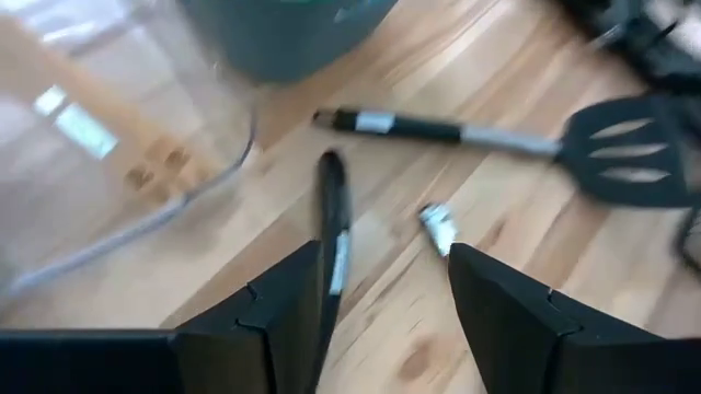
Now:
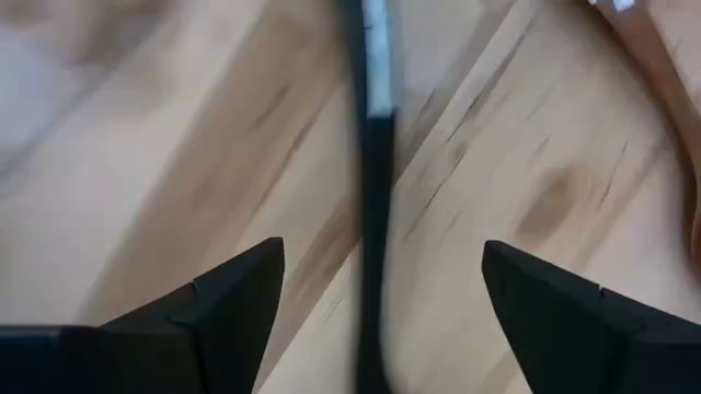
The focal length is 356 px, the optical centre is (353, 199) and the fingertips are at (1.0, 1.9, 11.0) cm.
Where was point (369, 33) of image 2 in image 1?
[338, 246]
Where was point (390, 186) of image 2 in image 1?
[331, 330]
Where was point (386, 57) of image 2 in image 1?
[343, 261]
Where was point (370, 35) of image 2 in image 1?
[338, 248]
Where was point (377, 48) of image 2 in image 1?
[340, 256]
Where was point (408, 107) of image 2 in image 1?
[348, 287]
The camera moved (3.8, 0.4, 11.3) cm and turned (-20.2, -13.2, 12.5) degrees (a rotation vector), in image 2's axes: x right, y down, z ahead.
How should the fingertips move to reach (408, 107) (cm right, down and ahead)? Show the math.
Same point in image 1: (348, 287)
Lens distortion: small
Corrected for the turn = (348, 287) rotated by (20.2, 13.2, -12.5) degrees = (436, 151)
Parallax in y = 151 - 107 = 44 px
Pixels from centre = 151 - 199 = -48 px
Depth = (focal length × move down - pixels from centre × move ahead) / parallax = (356 × 0.4 - (-48) × 11.3) / 44 = (142.4 - (-542.4)) / 44 = 684.8 / 44 = 15.6 cm
Right of the camera = (x - centre x) × depth / focal length = (408 - 353) × 15.6 / 356 = 2.4 cm
Down from the camera = (y - centre y) × depth / focal length = (107 - 199) × 15.6 / 356 = -4.0 cm
Offset = (right, down, depth) - fingertips = (2.4, -4.0, 15.6) - (1.0, 1.9, 11.0) = (1.4, -5.9, 4.6) cm
Would the fingertips close on that exact spot? no
